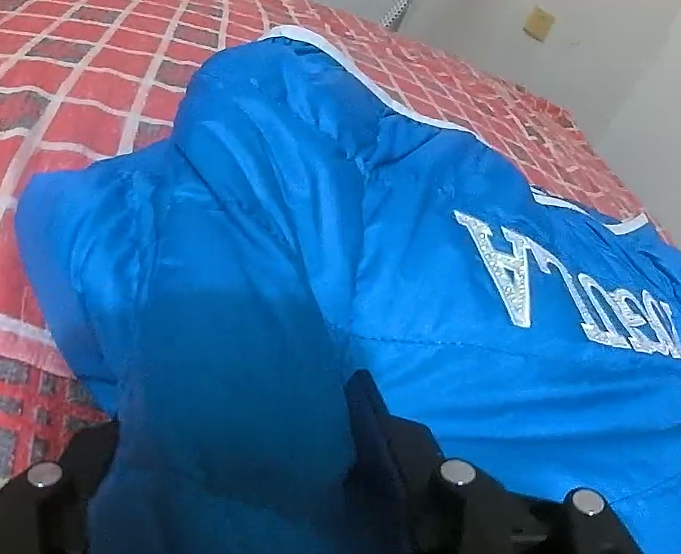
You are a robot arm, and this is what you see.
How far does the spot at column 597, row 11 sit from the blue puffer jacket at column 437, row 293? 152.2cm.
What is the depth value of the spot at column 606, row 81? 132.0cm.
How far back from the lens is the spot at column 123, row 281? 11.1cm.
the spot at column 437, row 491 vs the blue puffer jacket at column 437, row 293, which is further away The blue puffer jacket at column 437, row 293.
